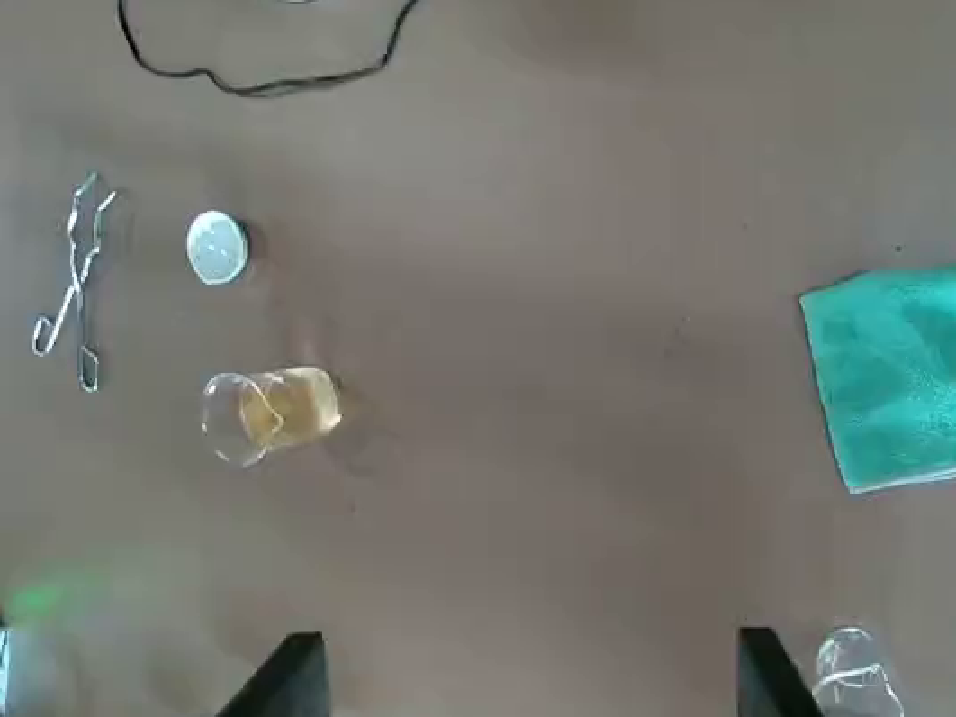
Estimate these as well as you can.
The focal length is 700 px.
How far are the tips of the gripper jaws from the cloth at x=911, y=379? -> I estimate 39.2 centimeters.
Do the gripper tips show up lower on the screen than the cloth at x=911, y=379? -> Yes.
